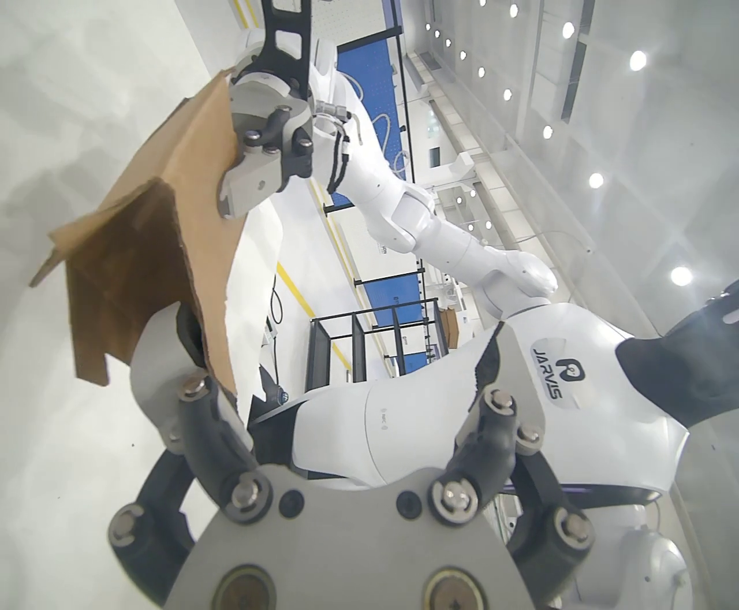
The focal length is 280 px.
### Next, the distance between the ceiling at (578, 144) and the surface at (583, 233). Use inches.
46.9 inches

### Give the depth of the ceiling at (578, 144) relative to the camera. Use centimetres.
351.4 centimetres

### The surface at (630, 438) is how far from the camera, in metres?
0.312 metres

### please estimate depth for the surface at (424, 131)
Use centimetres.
558.6 centimetres

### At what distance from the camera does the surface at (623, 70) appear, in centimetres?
263.1 centimetres

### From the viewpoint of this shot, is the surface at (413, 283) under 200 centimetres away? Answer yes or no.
No

